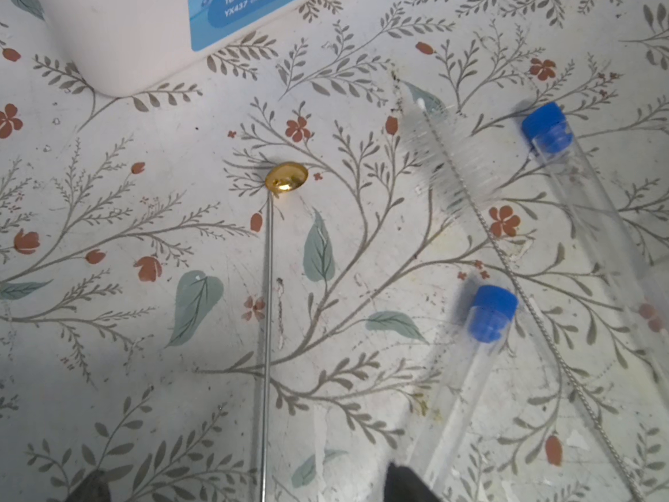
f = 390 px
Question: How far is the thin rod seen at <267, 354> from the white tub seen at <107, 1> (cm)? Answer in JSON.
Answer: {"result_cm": 13.7}

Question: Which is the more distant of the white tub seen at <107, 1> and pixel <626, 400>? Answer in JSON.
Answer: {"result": "pixel <626, 400>"}

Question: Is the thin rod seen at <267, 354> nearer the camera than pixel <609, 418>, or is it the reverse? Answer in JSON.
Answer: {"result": "thin rod seen at <267, 354>"}

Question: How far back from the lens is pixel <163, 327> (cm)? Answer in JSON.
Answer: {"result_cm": 15.3}

